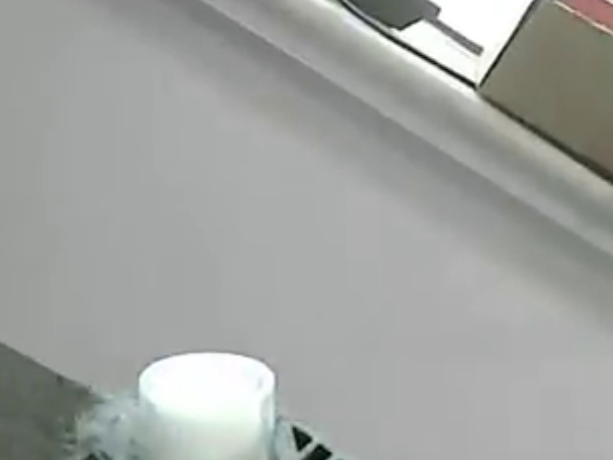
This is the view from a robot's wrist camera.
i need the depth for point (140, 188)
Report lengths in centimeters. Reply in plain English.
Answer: Point (140, 188) sits 49.6 cm from the camera.
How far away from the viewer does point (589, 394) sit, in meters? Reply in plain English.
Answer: The camera sees point (589, 394) at a depth of 0.529 m.
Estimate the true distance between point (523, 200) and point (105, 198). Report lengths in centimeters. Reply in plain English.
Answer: A string stretched from point (523, 200) to point (105, 198) would measure 22.0 cm.
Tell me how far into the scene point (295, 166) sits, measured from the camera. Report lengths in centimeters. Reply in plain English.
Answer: The camera is separated from point (295, 166) by 49.1 cm.
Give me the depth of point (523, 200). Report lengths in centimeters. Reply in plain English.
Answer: From the viewpoint of this photo, point (523, 200) is 49.2 cm away.
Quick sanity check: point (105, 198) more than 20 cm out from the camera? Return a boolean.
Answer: true
